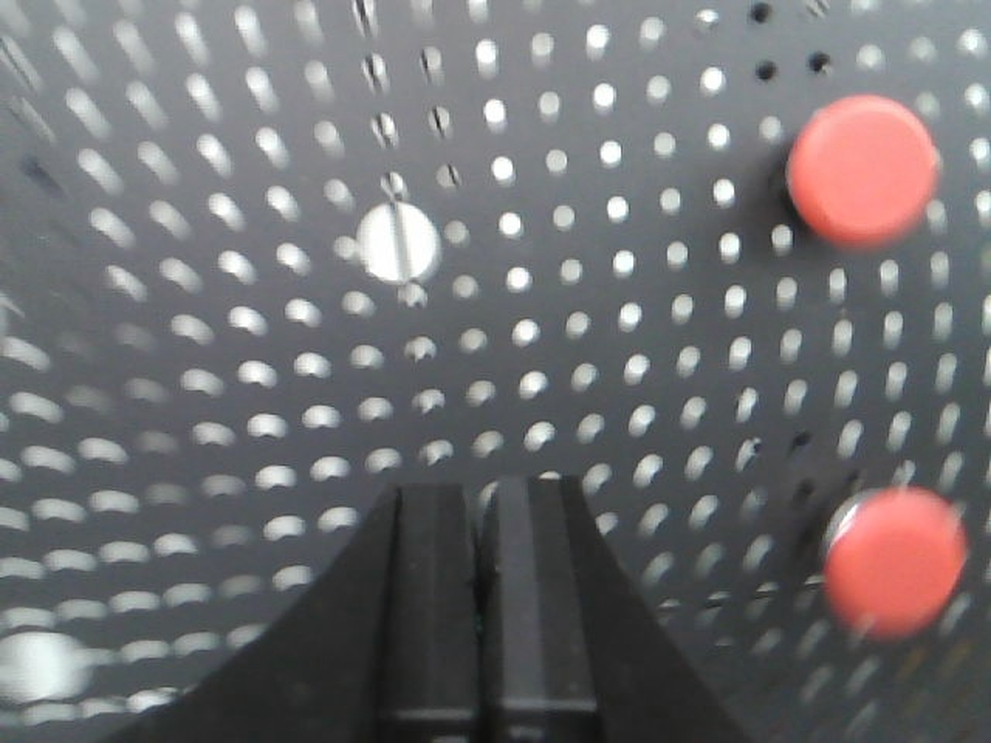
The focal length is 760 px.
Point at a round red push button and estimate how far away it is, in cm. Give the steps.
Pixel: (864, 158)
Edge pixels: (798, 138), (926, 203)
Size in the image = √((926 - 798)² + (203 - 138)²) = 144 px
True size ≈ 4.0 cm
Distance from the camera = focal length × true size / size in the image = 760 × 4.0 / 144 = 21.1 cm
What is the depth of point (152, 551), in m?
0.228
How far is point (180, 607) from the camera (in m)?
0.231
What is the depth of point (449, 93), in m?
0.211
